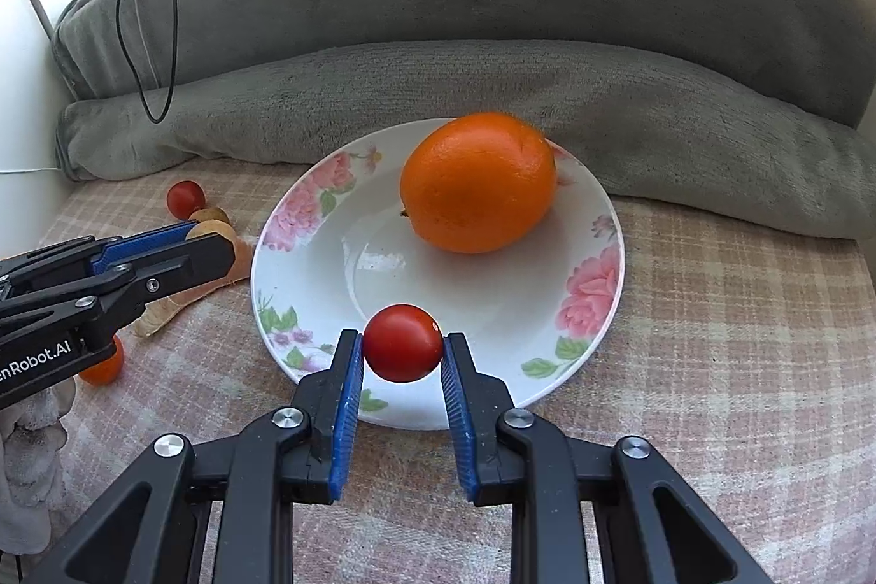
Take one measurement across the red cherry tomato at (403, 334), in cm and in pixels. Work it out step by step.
Actual size ≈ 2.5 cm
Edges: (403, 304), (403, 383)
Size in the image = 383 - 304 = 79 px
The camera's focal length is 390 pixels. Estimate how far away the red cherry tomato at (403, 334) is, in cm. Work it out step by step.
Distance from the camera = focal length * actual size / size in the image = 390 * 2.5 / 79 = 12.3 cm
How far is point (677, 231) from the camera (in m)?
0.186
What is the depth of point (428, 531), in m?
0.126
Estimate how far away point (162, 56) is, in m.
0.299
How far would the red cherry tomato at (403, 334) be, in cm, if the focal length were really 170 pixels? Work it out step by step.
Distance from the camera = focal length * actual size / size in the image = 170 * 2.5 / 79 = 5.4 cm
